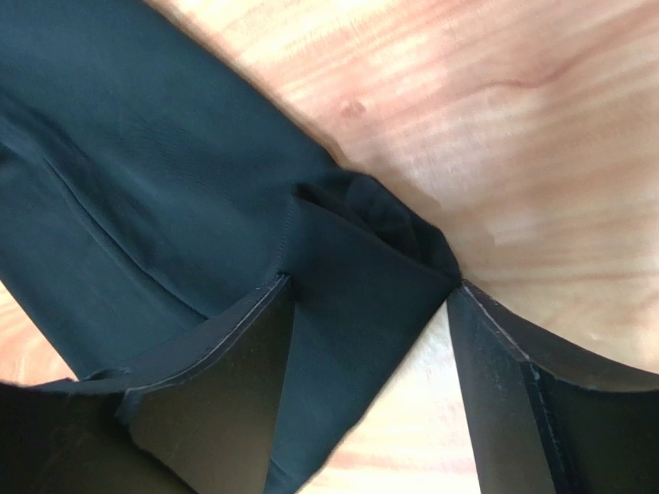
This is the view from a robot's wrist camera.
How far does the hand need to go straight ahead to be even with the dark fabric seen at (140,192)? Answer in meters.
0.063
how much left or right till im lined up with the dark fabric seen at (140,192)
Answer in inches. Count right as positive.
-4.1
